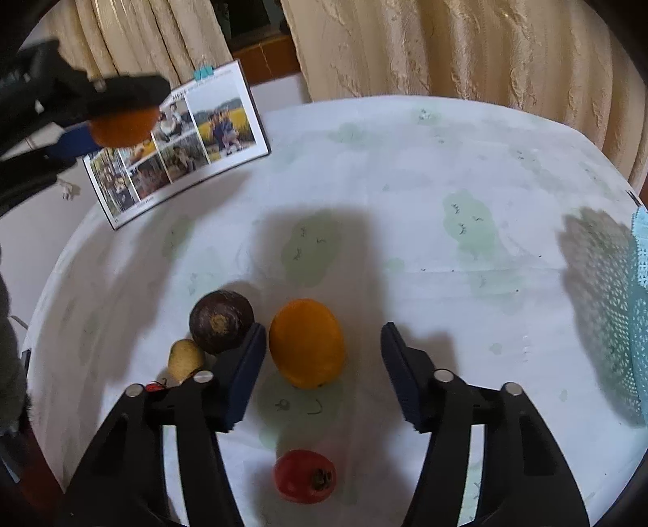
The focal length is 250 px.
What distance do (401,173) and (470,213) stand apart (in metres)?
0.08

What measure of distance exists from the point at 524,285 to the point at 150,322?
0.28m

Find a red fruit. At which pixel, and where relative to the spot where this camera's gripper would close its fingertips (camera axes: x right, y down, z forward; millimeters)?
(304,474), offset (-8, 49, -54)

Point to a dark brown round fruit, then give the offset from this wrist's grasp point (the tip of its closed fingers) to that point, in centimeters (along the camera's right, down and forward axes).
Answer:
(220,320), offset (-5.8, -0.6, 0.2)

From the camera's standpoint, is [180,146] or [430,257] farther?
[180,146]

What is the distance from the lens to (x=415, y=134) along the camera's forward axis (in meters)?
0.26

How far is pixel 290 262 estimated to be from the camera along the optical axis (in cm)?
17.7

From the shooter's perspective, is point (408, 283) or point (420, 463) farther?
point (408, 283)

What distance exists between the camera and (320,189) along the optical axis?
224 mm

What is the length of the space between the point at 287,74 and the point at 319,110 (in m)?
0.34

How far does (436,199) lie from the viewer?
0.18 meters

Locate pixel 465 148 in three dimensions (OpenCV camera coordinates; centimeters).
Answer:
(16.2, -13.2, 22.4)

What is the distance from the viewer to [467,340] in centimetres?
11.5

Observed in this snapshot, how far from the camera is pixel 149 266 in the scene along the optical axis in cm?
21.8

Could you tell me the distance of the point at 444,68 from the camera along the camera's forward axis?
0.37m

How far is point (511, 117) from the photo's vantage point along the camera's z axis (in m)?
0.25

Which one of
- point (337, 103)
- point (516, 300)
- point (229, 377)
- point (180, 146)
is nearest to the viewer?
point (229, 377)

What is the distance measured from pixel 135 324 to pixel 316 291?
0.17 m

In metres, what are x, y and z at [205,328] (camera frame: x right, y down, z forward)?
(-0.067, 0.037, 0.131)

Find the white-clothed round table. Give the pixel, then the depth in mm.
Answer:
[445,182], 195 mm

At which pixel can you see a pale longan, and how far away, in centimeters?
(185, 358), 12.5 centimeters
